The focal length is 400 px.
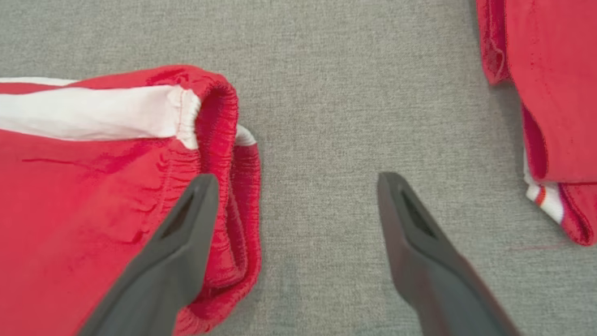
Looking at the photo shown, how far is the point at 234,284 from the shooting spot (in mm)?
179

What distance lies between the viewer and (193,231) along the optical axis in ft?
0.287

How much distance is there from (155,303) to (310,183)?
14.3cm

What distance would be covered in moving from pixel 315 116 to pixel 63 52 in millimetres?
174

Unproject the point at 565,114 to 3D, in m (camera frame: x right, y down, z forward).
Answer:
(0.121, -0.024, 0.184)

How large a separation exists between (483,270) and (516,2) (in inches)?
5.17

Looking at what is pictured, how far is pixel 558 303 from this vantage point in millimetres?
188

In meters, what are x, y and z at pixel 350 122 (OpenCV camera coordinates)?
(0.028, -0.024, 0.218)

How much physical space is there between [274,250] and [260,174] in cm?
3.9

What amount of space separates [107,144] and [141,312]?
13.7cm

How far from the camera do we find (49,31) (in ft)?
0.851

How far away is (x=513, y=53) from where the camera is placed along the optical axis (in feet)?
0.639

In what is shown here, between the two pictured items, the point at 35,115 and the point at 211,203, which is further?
the point at 35,115

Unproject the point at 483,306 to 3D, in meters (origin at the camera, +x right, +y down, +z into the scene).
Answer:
(0.032, 0.024, 0.070)

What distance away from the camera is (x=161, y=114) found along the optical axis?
17.5 cm

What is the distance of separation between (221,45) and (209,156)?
0.100m

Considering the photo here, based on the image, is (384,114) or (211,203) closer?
(211,203)

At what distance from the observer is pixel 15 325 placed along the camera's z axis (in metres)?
0.177

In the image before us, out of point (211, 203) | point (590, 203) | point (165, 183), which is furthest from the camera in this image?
point (590, 203)

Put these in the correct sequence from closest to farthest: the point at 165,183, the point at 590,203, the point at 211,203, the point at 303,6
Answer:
1. the point at 211,203
2. the point at 165,183
3. the point at 590,203
4. the point at 303,6

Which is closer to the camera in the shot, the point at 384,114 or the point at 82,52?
the point at 384,114

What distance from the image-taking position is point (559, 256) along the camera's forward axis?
0.633 ft

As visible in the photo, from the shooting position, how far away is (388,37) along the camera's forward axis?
0.768 feet
